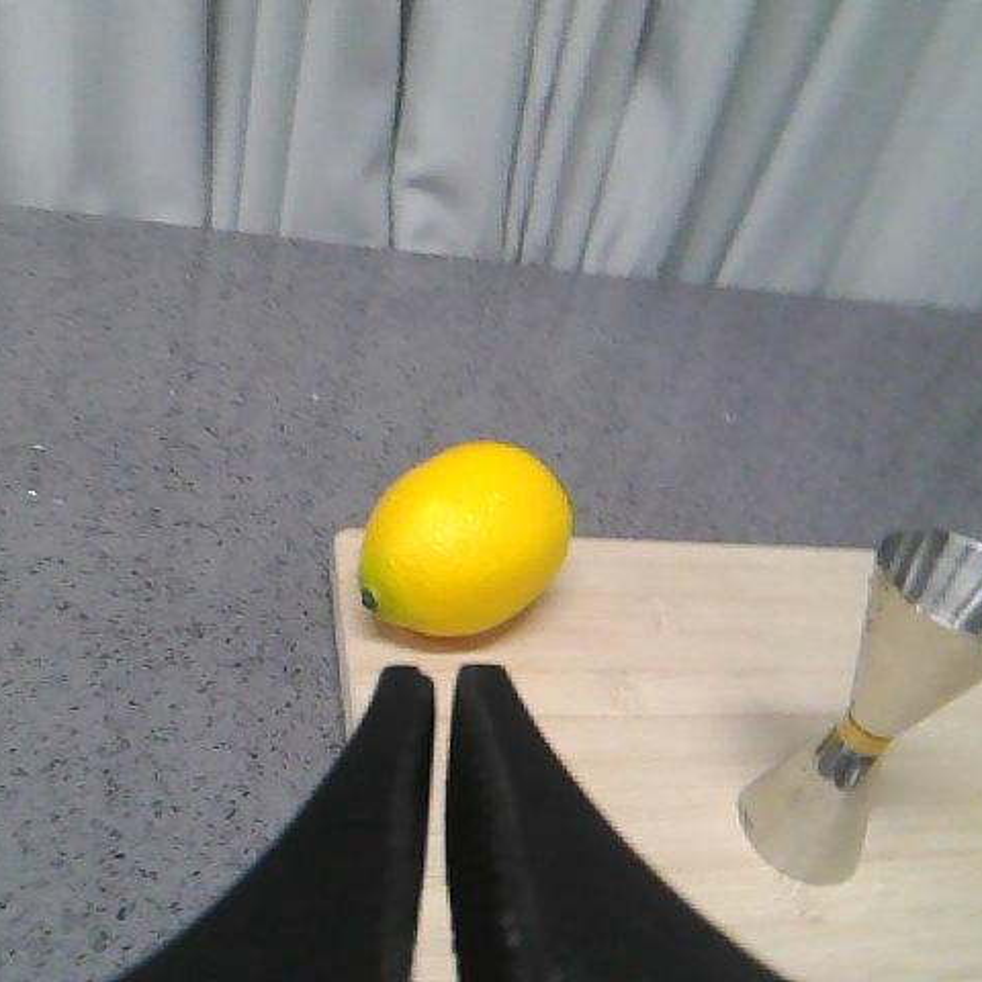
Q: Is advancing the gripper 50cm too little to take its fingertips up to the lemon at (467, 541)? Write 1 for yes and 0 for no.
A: 0
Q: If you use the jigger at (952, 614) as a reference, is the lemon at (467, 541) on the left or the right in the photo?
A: Left
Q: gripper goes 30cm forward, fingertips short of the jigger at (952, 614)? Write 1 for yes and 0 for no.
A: 0
